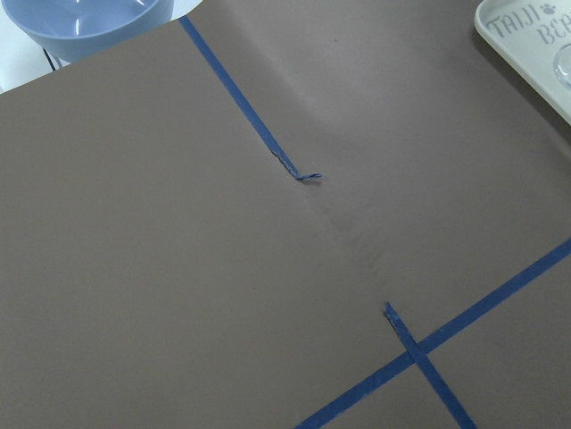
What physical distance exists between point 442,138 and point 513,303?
154 millimetres

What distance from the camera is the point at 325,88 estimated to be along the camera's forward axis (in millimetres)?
404

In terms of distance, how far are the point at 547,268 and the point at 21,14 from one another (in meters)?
0.590

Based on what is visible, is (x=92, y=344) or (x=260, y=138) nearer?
(x=92, y=344)

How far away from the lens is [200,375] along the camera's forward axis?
0.998ft

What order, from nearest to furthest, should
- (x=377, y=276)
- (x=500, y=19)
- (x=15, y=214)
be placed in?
1. (x=377, y=276)
2. (x=15, y=214)
3. (x=500, y=19)

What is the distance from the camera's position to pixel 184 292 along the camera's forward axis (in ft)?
1.079

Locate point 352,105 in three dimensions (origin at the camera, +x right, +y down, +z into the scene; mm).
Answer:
(64, -107, 397)

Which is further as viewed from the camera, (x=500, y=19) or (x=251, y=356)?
(x=500, y=19)

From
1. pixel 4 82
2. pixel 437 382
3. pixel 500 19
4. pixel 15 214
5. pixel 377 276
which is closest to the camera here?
pixel 437 382

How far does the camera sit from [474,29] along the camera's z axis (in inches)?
16.96

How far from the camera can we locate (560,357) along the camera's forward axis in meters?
0.305

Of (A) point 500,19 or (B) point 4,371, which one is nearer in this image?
(B) point 4,371

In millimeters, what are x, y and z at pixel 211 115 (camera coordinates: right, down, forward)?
(-71, -96, 394)

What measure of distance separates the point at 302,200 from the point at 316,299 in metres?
0.086

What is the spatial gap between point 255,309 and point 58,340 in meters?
0.152

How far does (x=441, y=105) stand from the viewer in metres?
0.395

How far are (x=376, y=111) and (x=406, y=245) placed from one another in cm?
13.5

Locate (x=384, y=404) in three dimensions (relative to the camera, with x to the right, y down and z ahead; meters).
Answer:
(0.070, 0.133, 0.295)

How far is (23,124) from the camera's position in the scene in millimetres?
394

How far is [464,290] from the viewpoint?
32.5cm

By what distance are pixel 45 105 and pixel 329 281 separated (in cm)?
31.9

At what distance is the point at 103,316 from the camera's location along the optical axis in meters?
0.322
